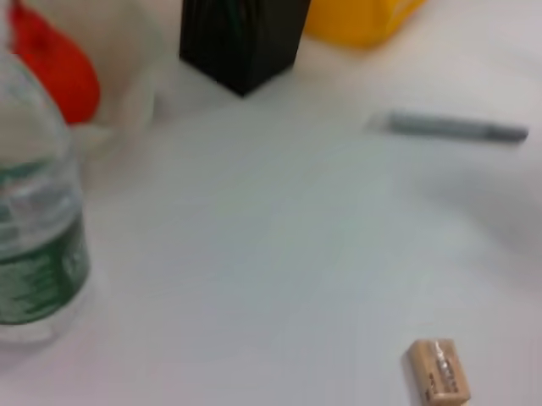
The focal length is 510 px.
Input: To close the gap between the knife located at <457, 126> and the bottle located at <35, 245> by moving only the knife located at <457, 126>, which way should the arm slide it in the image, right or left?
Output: Left.
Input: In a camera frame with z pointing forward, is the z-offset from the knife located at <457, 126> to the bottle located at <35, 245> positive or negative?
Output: Negative.
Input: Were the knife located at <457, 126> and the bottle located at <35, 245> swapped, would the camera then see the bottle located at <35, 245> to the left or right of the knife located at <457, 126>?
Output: Right.
